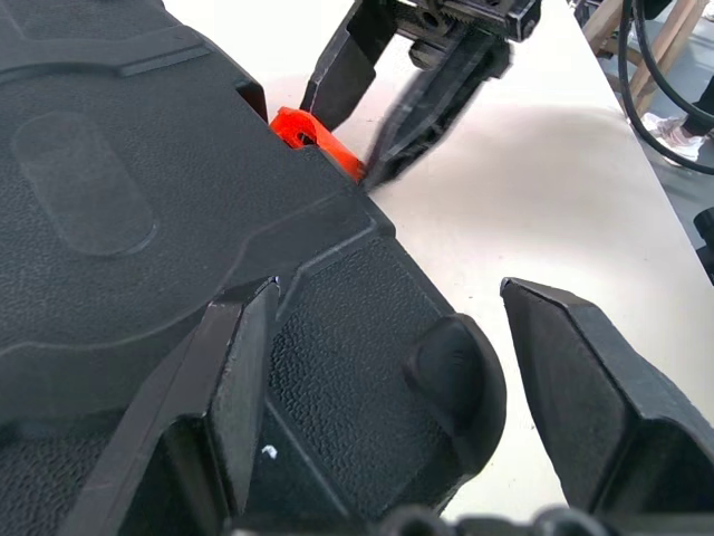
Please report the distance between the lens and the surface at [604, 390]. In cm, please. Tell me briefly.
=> 6.6cm or so.
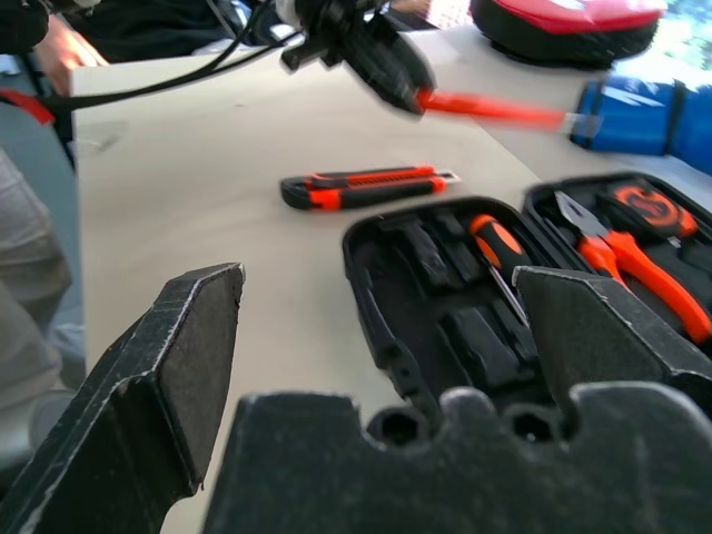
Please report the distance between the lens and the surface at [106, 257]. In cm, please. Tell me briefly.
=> 29.1cm or so.
